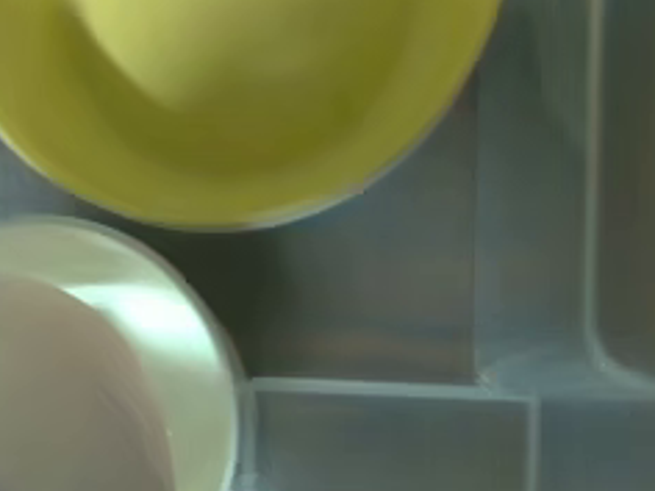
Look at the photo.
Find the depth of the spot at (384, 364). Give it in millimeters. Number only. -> 246
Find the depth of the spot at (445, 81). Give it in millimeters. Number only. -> 192
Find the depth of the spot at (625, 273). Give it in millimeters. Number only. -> 249
